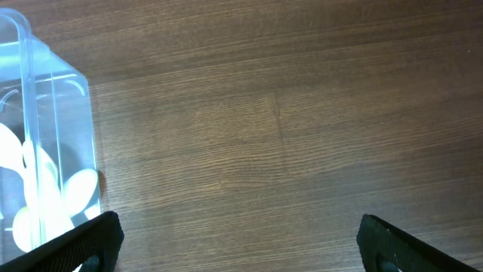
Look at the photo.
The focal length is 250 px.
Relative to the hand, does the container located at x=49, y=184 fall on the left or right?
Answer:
left
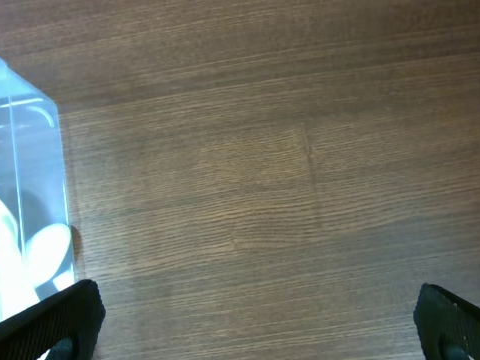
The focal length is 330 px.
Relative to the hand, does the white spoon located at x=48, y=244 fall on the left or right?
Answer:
left
